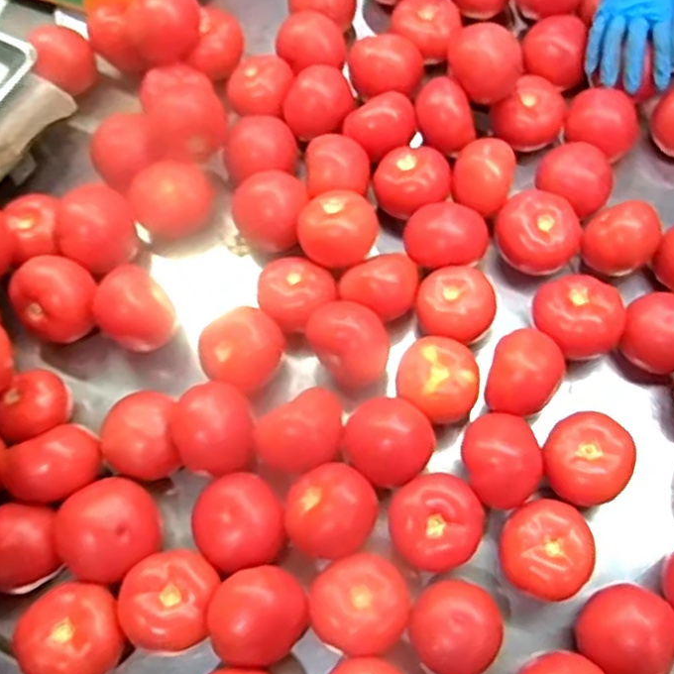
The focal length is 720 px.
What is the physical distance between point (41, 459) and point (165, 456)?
10.0cm

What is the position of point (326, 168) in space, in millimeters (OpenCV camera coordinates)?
(-9, -167, 729)

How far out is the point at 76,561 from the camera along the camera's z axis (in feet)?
1.924

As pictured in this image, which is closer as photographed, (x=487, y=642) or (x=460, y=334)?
(x=487, y=642)

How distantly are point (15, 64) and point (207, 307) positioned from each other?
29.6 cm

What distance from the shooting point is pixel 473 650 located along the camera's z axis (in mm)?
543

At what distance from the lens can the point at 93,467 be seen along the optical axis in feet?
2.069

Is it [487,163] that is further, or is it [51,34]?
[51,34]

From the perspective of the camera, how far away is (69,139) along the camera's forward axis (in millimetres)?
840

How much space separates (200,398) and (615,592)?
0.385 meters

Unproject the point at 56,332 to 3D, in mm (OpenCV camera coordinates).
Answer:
(-257, -3, 683)

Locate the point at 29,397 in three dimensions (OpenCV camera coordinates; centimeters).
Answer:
(-27.2, 5.5, 65.6)

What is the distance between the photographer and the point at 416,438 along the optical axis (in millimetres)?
605

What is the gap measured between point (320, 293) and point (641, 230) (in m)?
0.307

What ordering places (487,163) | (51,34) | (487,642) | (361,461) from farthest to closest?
(51,34), (487,163), (361,461), (487,642)

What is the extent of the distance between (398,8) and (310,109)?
17.1cm

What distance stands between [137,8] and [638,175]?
0.548 m

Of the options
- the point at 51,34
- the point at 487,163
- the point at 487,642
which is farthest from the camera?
the point at 51,34

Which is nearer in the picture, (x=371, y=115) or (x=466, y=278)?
(x=466, y=278)

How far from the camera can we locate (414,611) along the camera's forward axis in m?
0.559

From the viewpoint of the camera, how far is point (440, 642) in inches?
21.08

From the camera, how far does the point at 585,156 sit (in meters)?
0.706

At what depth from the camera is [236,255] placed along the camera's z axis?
0.760 meters
